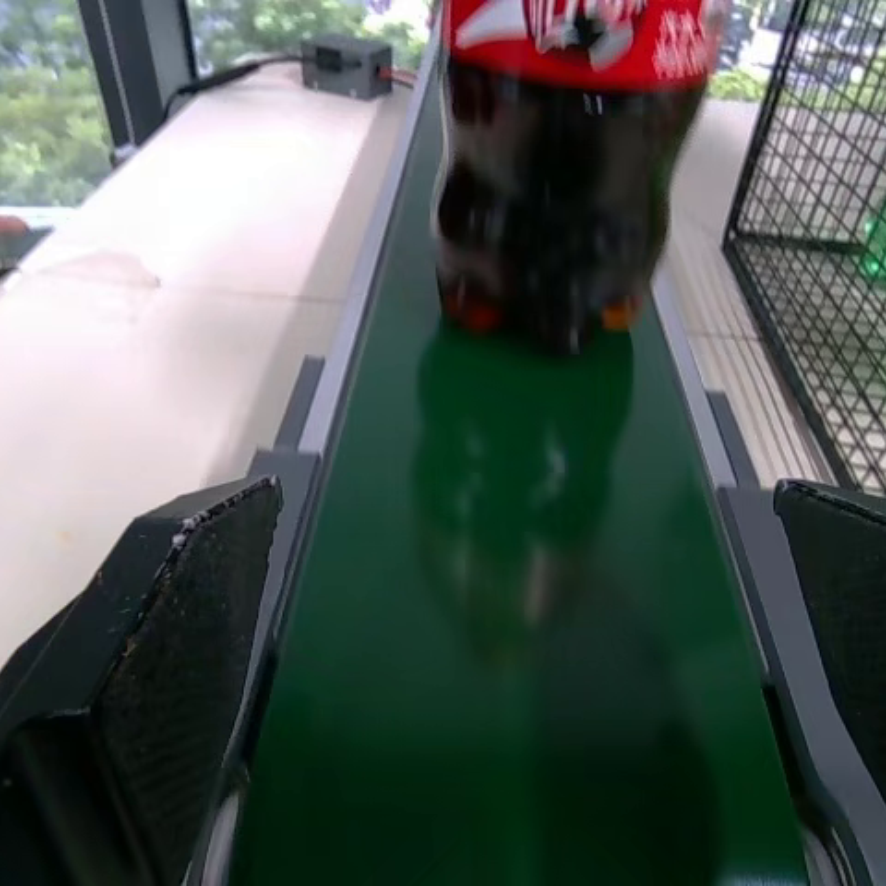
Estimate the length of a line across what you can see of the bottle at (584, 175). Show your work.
True span ≈ 6.0 cm
Edges: (441, 171), (673, 178)
Span in the image = √((673 − 441)² + (178 − 171)²) = 232 px
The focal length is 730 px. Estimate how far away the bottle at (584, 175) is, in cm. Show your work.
Depth = focal length × true span / span in the image = 730 × 6.0 / 232 = 18.9 cm
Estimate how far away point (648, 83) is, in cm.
15.5
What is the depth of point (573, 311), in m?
0.188
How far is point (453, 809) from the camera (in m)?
0.101
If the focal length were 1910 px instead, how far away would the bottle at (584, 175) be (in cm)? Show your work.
Depth = focal length × true span / span in the image = 1910 × 6.0 / 232 = 49.4 cm
